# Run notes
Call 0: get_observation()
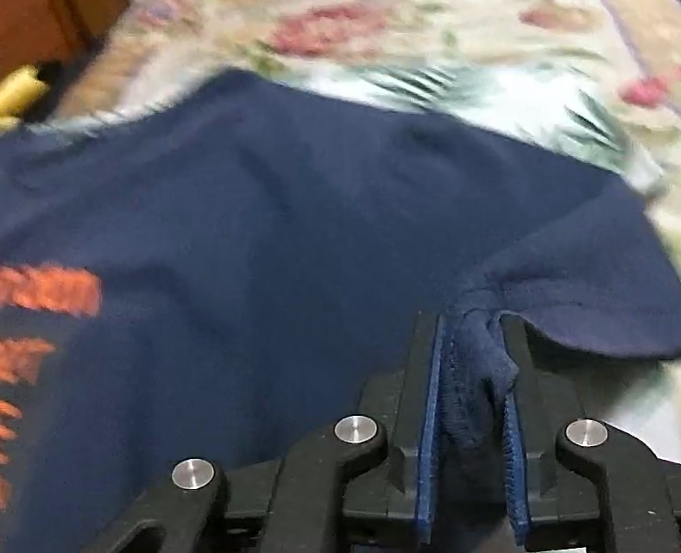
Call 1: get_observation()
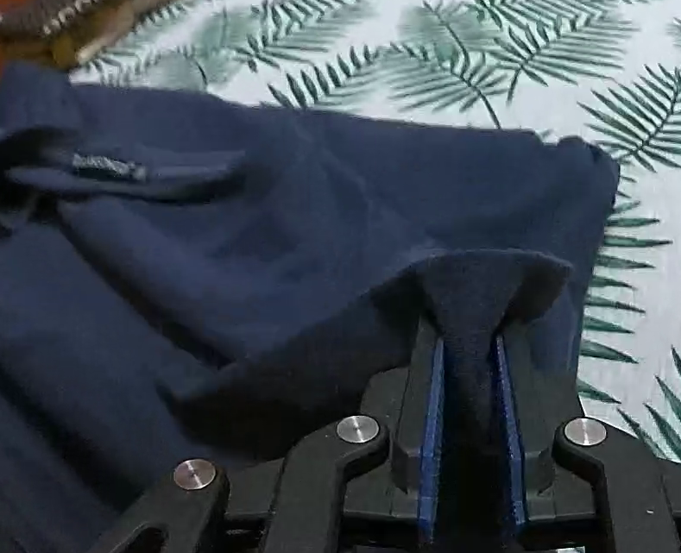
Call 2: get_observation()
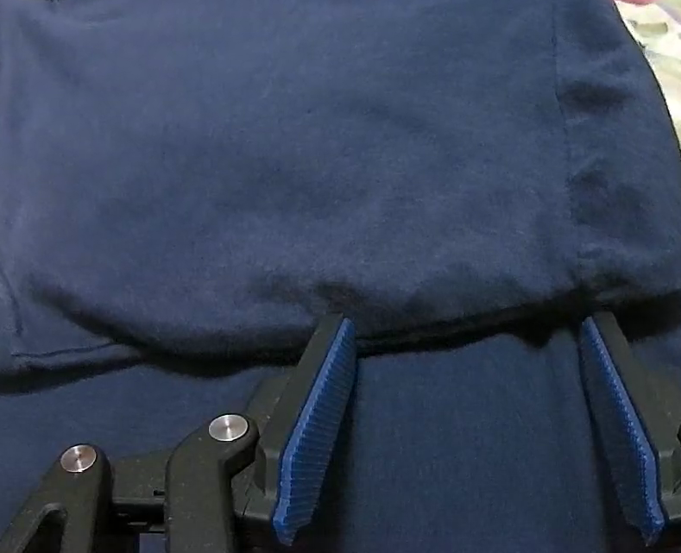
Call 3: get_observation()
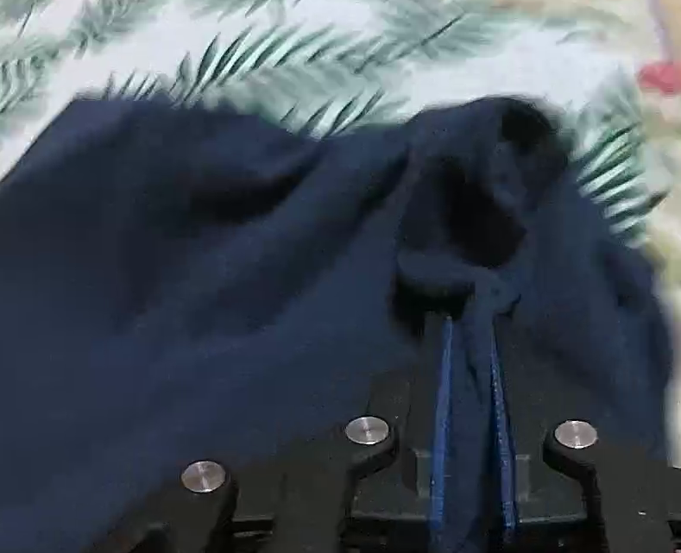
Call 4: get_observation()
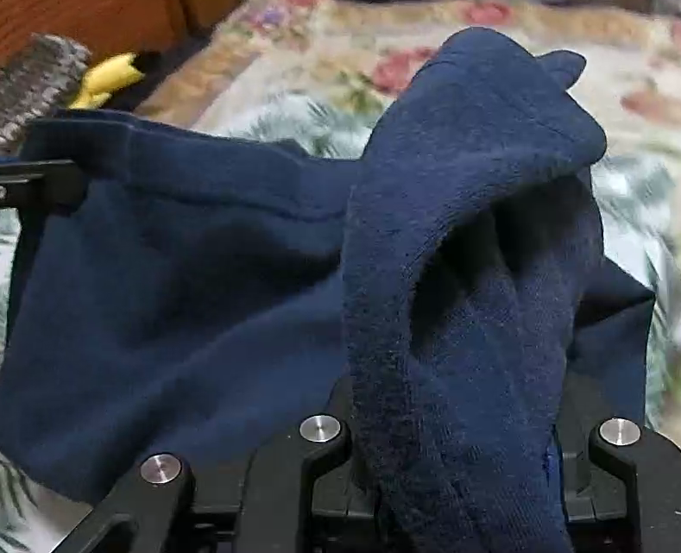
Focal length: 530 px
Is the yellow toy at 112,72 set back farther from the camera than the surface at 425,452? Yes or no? yes
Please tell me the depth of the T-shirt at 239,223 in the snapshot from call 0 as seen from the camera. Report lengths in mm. roughly 255 mm
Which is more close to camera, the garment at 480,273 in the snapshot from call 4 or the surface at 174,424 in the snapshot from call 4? the garment at 480,273 in the snapshot from call 4
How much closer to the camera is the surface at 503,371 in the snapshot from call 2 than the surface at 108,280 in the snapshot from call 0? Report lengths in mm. 140 mm
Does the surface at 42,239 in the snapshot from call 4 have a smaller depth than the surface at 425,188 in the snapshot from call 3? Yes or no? no
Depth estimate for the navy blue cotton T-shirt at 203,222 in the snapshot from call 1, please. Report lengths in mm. roughly 244 mm
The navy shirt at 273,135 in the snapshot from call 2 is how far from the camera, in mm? roughly 169 mm
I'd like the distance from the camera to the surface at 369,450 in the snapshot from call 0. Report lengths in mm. roughly 76 mm
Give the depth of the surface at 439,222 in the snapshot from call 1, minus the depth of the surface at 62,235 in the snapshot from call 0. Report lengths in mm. -85 mm
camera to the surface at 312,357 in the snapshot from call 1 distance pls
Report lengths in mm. roughly 143 mm
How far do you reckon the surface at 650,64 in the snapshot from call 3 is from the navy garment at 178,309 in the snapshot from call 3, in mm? roughly 696 mm
